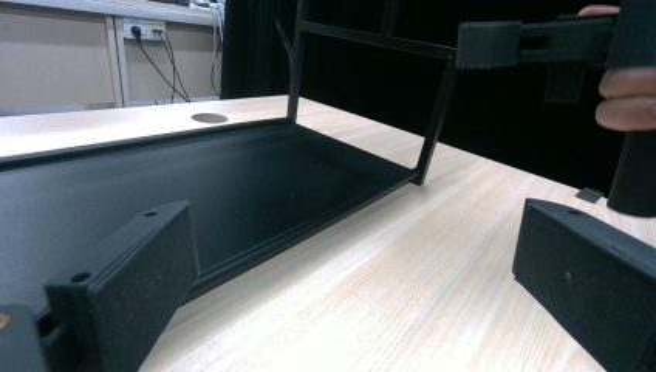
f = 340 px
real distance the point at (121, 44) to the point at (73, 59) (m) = 0.19
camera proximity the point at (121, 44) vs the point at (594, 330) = point at (594, 330)
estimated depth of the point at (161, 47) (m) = 1.52
